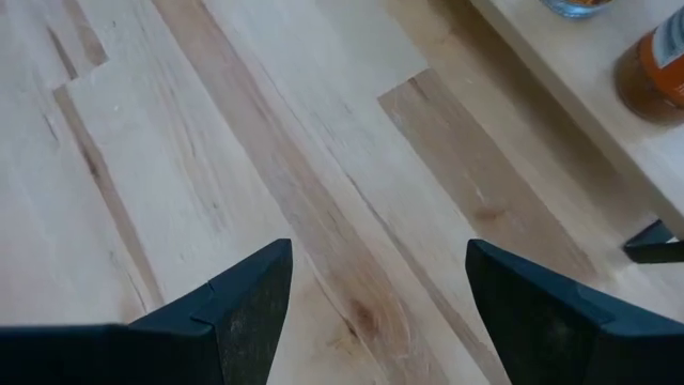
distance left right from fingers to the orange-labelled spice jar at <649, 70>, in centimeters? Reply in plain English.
Looks like 12.2 centimetres right.

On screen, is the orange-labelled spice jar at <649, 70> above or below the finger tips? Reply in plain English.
The orange-labelled spice jar at <649, 70> appears above the finger tips in the image.

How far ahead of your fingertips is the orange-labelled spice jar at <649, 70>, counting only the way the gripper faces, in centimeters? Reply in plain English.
Estimated 6.5 centimetres.

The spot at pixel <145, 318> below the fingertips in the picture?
Yes.

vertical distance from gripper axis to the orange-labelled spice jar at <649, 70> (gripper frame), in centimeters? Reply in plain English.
Should be 5.4 centimetres up.

